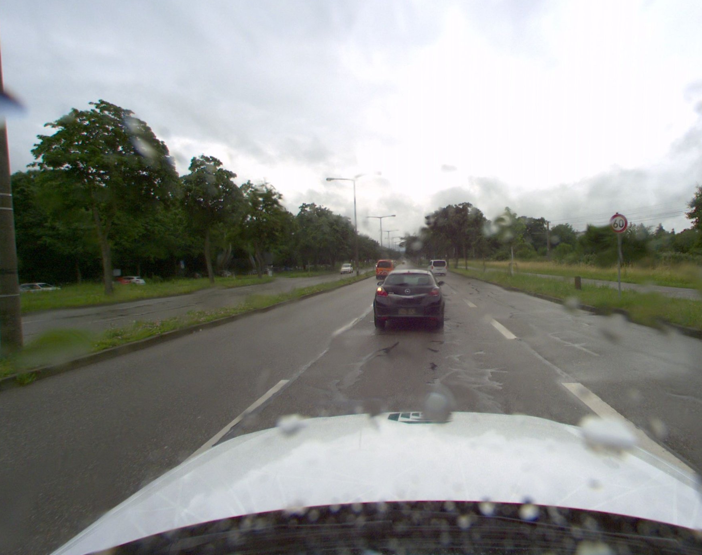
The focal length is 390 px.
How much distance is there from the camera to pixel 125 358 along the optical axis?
7322mm

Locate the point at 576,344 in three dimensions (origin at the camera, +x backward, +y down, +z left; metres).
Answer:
(-6.87, 1.27, -4.30)

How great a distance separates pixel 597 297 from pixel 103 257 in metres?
27.2

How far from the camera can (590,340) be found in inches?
278

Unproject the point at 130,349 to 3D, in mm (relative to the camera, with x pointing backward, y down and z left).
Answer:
(-7863, 1271, 3875)

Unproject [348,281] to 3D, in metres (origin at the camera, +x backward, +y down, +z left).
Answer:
(-30.43, 0.31, -0.05)

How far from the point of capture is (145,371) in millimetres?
6296

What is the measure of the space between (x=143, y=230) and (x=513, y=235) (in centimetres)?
4927

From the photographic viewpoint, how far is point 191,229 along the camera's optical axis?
123 ft

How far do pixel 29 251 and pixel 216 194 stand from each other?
2602 centimetres

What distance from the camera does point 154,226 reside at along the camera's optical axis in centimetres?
5801

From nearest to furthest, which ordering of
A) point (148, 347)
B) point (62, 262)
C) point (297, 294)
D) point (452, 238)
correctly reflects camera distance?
point (148, 347) < point (297, 294) < point (62, 262) < point (452, 238)

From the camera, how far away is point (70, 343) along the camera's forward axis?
7277 mm

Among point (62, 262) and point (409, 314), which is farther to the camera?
point (62, 262)

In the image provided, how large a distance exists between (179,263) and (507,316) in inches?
2630

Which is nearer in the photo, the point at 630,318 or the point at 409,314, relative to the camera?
the point at 409,314

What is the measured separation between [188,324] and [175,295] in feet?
71.5

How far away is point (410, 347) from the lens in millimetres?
7441

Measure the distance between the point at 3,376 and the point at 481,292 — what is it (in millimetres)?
17081

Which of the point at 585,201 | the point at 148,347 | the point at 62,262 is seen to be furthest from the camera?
the point at 62,262

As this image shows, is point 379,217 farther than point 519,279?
Yes

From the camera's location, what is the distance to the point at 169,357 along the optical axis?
7.17 metres

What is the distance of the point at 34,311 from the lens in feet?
66.5
